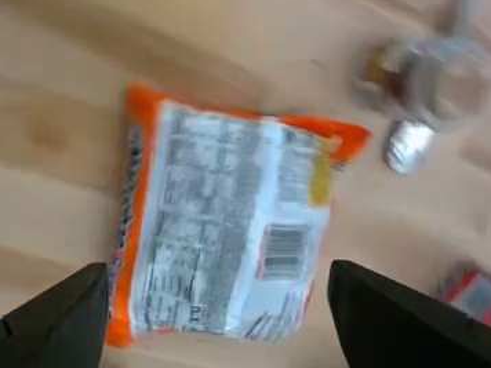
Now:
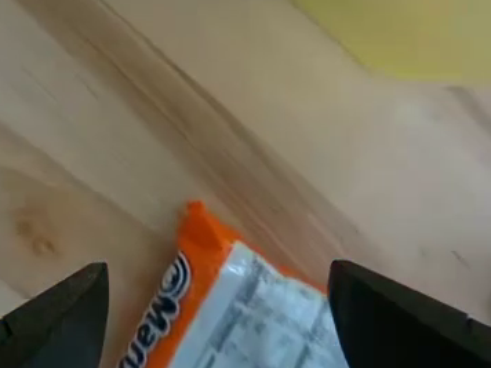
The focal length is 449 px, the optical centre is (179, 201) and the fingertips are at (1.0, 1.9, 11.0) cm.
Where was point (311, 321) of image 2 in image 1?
[220, 132]
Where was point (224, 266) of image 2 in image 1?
[160, 117]
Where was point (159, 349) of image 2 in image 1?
[139, 178]
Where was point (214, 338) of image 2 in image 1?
[167, 160]
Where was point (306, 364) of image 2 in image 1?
[227, 156]
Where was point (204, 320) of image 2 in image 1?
[159, 152]
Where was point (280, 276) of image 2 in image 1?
[198, 112]
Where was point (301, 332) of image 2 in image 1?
[216, 140]
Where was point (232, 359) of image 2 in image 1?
[181, 167]
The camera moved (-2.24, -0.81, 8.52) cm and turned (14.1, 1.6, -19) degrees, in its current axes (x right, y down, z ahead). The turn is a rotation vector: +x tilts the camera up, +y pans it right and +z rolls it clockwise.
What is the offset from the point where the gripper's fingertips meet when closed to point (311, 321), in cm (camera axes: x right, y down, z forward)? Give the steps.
Match in image 1: (220, 132)
Lens distortion: small
Without the rotation = (220, 132) rotated by (-14.1, -1.6, 19) degrees = (209, 256)
Parallax in x = 209 - 311 = -102 px
Pixels from centre = 209 - 179 = 30 px
Depth = (focal length * move right - pixels from centre * move ahead) / parallax = (449 * (-2.24) - 30 * 8.52) / (-102) = (-1005.76 - 255.6) / (-102) = -1261.36 / (-102) = 12.4 cm
Right of the camera = (x - centre x) * depth / focal length = (311 - 179) * 12.4 / 449 = 3.6 cm
Down from the camera = (y - centre y) * depth / focal length = (321 - 201) * 12.4 / 449 = 3.3 cm
From the fingertips = (right, down, depth) - fingertips = (3.6, 3.3, 12.4) - (1.0, 1.9, 11.0) = (2.6, 1.4, 1.4) cm
If I closed now, would that point be between the fingertips? no
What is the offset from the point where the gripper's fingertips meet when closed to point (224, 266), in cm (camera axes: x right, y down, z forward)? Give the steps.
Match in image 1: (160, 117)
Lens distortion: small
Without the rotation = (160, 117) rotated by (-14.1, -1.6, 19) degrees = (158, 223)
Parallax in x = 158 - 224 = -66 px
Pixels from centre = 158 - 179 = -21 px
Depth = (focal length * move right - pixels from centre * move ahead) / parallax = (449 * (-2.24) - (-21) * 8.52) / (-66) = (-1005.76 - (-178.92)) / (-66) = -826.84 / (-66) = 12.5 cm
Right of the camera = (x - centre x) * depth / focal length = (224 - 179) * 12.5 / 449 = 1.3 cm
Down from the camera = (y - centre y) * depth / focal length = (266 - 201) * 12.5 / 449 = 1.8 cm
From the fingertips = (right, down, depth) - fingertips = (1.3, 1.8, 12.5) - (1.0, 1.9, 11.0) = (0.3, -0.1, 1.5) cm
If I closed now, would that point be between the fingertips? no
